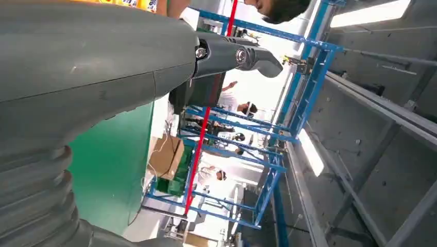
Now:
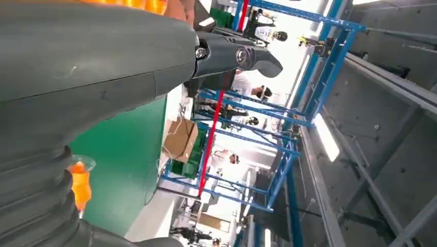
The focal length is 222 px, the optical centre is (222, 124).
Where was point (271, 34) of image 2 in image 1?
hidden
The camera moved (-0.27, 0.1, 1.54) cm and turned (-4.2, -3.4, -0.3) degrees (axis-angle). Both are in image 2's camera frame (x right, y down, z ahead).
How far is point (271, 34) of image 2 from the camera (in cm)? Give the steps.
In image 1: hidden, so can't triangulate
Depth by eye ~ 399.8 cm
